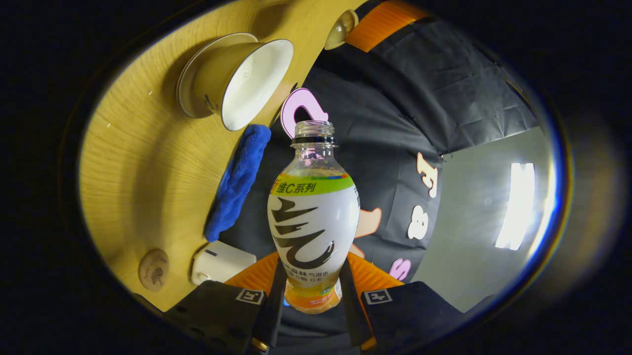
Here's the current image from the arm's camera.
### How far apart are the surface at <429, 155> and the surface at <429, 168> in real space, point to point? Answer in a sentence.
distance from the surface at <429, 155> to the surface at <429, 168> is roughly 172 mm

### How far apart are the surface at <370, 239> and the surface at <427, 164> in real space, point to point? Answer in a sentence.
distance from the surface at <370, 239> to the surface at <427, 164> is roughly 966 mm

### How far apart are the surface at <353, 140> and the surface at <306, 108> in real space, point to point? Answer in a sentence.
distance from the surface at <353, 140> to the surface at <306, 108> is roughly 334 mm

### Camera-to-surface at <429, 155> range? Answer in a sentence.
The scene depth at the surface at <429, 155> is 1189 mm.

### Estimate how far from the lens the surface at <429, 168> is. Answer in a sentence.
The surface at <429, 168> appears at a camera distance of 1129 mm.

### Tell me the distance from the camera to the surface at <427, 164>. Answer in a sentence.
From the lens, the surface at <427, 164> is about 1131 mm away.

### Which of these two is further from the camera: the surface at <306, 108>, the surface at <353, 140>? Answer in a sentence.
Between the surface at <353, 140> and the surface at <306, 108>, the one that lies farther from the camera is the surface at <353, 140>.

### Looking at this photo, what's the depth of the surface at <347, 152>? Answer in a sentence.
The image puts the surface at <347, 152> at a depth of 802 mm.

